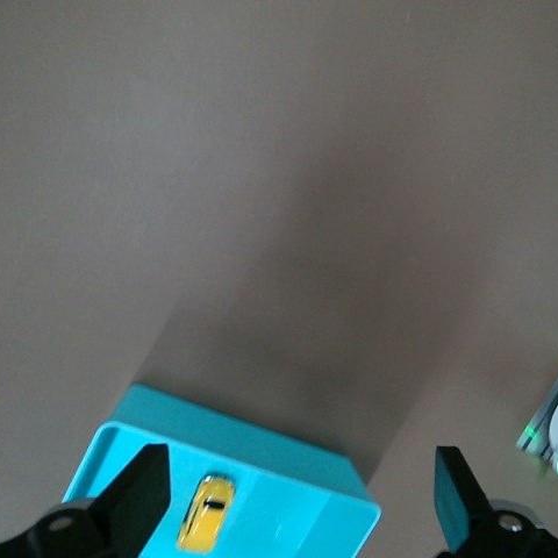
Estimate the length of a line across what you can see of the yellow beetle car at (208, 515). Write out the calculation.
Physical span ≈ 4.6 cm
Opposite edges: (189, 508), (224, 521)
Span in the image = √((224 − 189)² + (521 − 508)²) = 37 px
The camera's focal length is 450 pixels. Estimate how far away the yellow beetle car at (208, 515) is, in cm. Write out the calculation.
Depth = focal length × physical span ÷ span in the image = 450 × 4.6 ÷ 37 = 55.9 cm
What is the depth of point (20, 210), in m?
0.444
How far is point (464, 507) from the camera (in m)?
0.115
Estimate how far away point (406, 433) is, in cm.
61.8
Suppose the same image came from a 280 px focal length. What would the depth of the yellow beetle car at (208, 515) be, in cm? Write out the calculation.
Depth = focal length × physical span ÷ span in the image = 280 × 4.6 ÷ 37 = 34.8 cm
